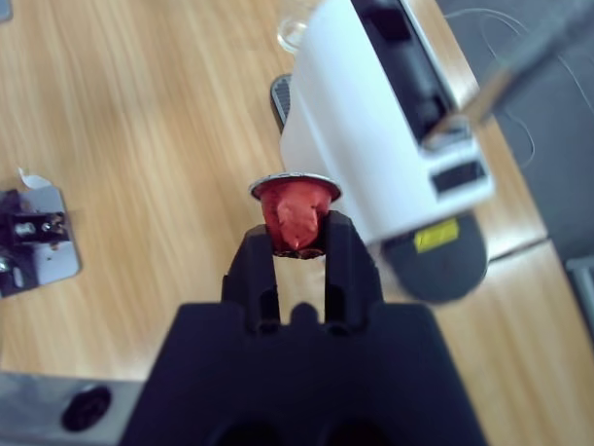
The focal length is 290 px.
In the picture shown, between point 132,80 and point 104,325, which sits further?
point 132,80

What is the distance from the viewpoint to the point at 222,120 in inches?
16.30

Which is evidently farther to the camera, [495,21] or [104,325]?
[495,21]

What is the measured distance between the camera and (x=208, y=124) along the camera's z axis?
40.8cm

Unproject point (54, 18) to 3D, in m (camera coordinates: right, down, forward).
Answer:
(-0.331, -0.281, 0.395)

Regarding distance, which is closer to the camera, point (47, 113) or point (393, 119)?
point (393, 119)

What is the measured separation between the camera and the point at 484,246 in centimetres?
26.2

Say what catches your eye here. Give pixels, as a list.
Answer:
- red coffee capsule (294,215)

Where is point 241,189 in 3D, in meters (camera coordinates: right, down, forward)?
(-0.075, -0.045, 0.396)

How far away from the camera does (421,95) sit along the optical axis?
221 mm

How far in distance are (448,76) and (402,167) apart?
1.453 feet

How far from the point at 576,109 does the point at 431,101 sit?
2346mm

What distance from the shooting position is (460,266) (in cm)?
25.2

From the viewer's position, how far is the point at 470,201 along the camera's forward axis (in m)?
0.206

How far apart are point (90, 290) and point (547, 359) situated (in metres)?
0.673

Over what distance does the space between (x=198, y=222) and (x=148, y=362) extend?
17.3cm

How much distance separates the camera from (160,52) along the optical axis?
418 millimetres

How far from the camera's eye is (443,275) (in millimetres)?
247
